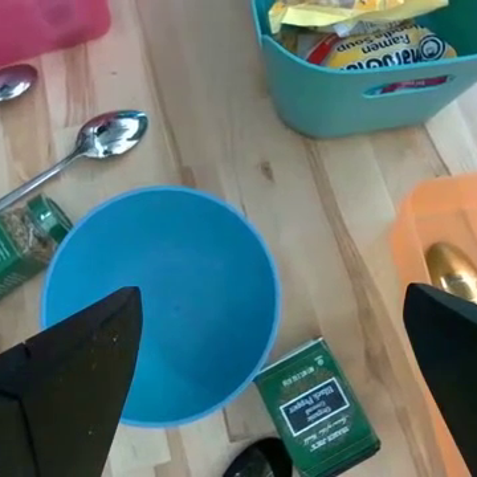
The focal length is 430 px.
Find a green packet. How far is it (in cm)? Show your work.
Position in the image: (331, 441)
Opposite edges: (278, 432), (353, 392)
Size in the image = √((353 - 278)² + (432 - 392)²) = 85 px
Actual size ≈ 5.7 cm
Depth = focal length · actual size / size in the image = 430 · 5.7 / 85 = 28.8 cm
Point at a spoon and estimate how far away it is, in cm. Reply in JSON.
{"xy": [4, 85], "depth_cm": 37.8}
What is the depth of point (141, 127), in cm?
37.5
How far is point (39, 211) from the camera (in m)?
0.318
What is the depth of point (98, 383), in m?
0.081
